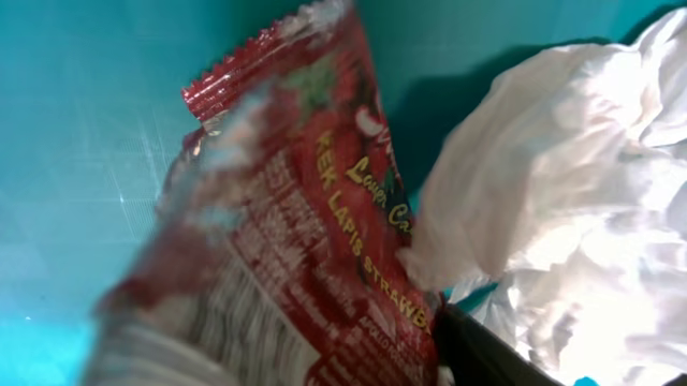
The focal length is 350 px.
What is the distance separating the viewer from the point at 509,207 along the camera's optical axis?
0.09 metres

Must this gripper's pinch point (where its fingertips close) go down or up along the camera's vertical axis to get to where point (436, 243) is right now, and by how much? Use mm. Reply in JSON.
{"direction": "up", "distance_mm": 21}

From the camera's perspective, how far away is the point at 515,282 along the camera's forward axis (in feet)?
0.34

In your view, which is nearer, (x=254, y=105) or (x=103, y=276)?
(x=254, y=105)

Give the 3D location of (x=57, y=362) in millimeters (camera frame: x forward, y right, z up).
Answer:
(123, -103, -60)

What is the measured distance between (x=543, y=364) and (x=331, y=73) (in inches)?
4.40

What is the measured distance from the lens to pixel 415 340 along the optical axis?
0.07 metres

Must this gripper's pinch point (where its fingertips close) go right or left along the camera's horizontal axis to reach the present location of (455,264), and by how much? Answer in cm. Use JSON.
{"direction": "right", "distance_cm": 2.9}

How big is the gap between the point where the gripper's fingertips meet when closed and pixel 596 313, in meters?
0.08

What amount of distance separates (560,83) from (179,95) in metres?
0.09

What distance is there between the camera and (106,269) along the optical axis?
4.10 inches

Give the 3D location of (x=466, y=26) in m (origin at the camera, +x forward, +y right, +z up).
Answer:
(0.081, 0.028, 0.039)

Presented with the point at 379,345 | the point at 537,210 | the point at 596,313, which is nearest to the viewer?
the point at 379,345

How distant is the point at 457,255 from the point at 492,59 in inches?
1.91

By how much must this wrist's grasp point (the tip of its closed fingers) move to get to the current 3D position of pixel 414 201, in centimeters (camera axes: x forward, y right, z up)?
(0.3, 2.0, 3.2)

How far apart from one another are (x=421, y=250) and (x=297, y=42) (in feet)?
0.19

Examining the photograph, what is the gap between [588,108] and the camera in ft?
0.27

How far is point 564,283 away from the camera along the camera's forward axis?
0.10 m

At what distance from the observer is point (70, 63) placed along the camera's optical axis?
2.96 inches

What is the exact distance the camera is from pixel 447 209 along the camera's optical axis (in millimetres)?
90

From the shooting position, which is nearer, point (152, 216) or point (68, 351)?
point (152, 216)

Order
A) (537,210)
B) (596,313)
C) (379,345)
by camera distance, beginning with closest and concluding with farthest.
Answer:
1. (379,345)
2. (537,210)
3. (596,313)

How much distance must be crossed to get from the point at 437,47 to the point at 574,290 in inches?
3.23

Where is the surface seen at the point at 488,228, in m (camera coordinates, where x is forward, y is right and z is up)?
(0.087, 0.036, -0.009)

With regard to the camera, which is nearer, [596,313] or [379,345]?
[379,345]

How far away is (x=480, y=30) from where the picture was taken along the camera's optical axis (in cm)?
8.1

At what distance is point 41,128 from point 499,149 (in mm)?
110
